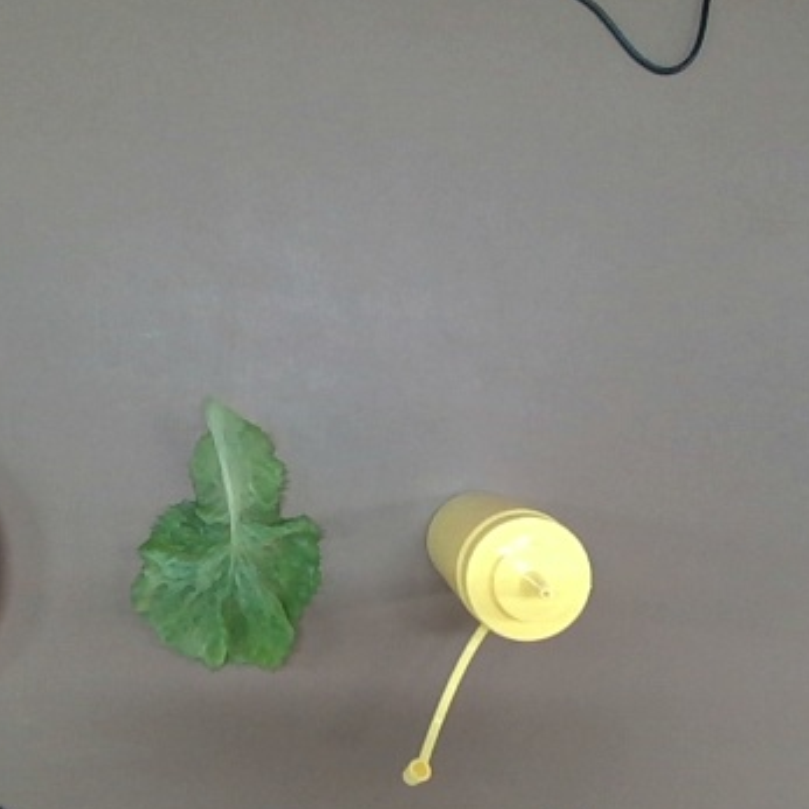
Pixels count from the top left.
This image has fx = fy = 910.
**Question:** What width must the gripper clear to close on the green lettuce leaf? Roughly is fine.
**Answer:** Approximately 110 mm.

